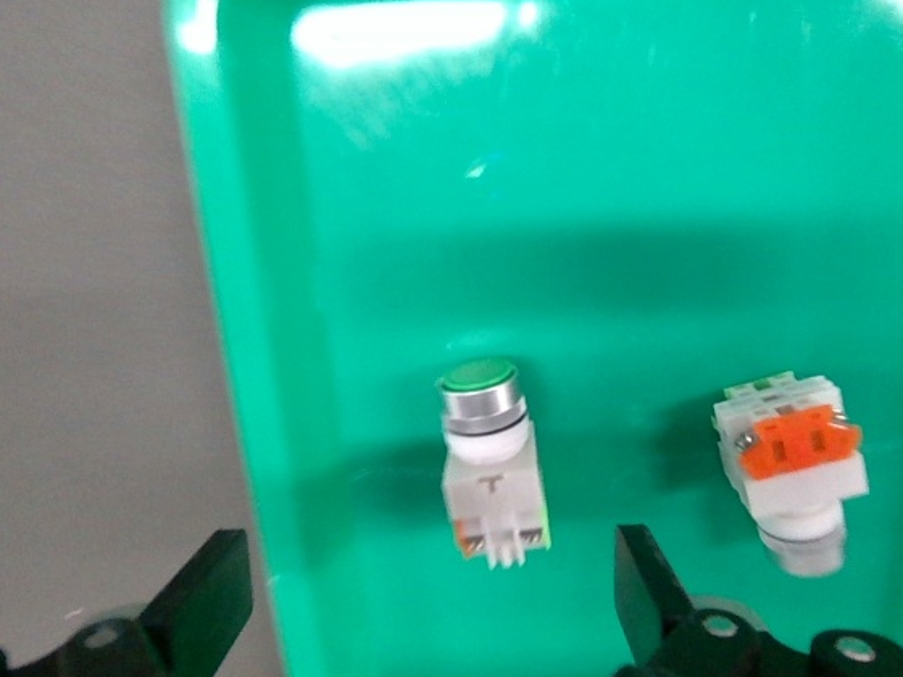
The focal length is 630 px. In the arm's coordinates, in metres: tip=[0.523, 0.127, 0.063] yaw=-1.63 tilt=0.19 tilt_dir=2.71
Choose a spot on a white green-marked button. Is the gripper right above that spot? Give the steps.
White green-marked button: pixel (491, 465)
Spot straight below the gripper: (449, 498)
Error right in the picture ≈ 0.013 m
Error up in the picture ≈ 0.011 m
Picture right, in the arm's axes = (cos(yaw), sin(yaw)) = (cos(-1.63), sin(-1.63)) = (-0.059, -0.998)
Picture up, in the arm's axes = (-sin(yaw), cos(yaw)) = (0.998, -0.059)
Move = error right × picture right + error up × picture up = 0.013 × (-0.059, -0.998) + 0.011 × (0.998, -0.059) = (0.010, -0.014) m
Target = tip + move = (0.523, 0.127) + (0.010, -0.014) = (0.533, 0.113) m
Distance to move = √(0.010² + (-0.014)²) = 0.017 m
Lined up (within 0.02 m)? 0.017 < 0.02, so yes
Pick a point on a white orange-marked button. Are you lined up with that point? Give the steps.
White orange-marked button: pixel (792, 465)
Spot straight below the gripper: (449, 498)
Error right in the picture ≈ 0.109 m
Error up in the picture ≈ 0.010 m
Picture right, in the arm's axes = (cos(yaw), sin(yaw)) = (cos(-1.63), sin(-1.63)) = (-0.059, -0.998)
Picture up, in the arm's axes = (-sin(yaw), cos(yaw)) = (0.998, -0.059)
Move = error right × picture right + error up × picture up = 0.109 × (-0.059, -0.998) + 0.010 × (0.998, -0.059) = (0.004, -0.109) m
Target = tip + move = (0.523, 0.127) + (0.004, -0.109) = (0.527, 0.018) m
Distance to move = √(0.004² + (-0.109)²) = 0.109 m
Lined up (within 0.02 m)? 0.109 ≥ 0.02, so no
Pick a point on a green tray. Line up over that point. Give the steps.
Green tray: pixel (597, 181)
Spot straight below the gripper: (449, 498)
Error right in the picture ≈ 0.047 m
Error up in the picture ≈ 0.097 m
Picture right, in the arm's axes = (cos(yaw), sin(yaw)) = (cos(-1.63), sin(-1.63)) = (-0.059, -0.998)
Picture up, in the arm's axes = (-sin(yaw), cos(yaw)) = (0.998, -0.059)
Move = error right × picture right + error up × picture up = 0.047 × (-0.059, -0.998) + 0.097 × (0.998, -0.059) = (0.094, -0.053) m
Target = tip + move = (0.523, 0.127) + (0.094, -0.053) = (0.617, 0.074) m
Distance to move = √(0.094² + (-0.053)²) = 0.108 m
Lined up to begin with (within 0.02 m)? 0.108 ≥ 0.02, so no
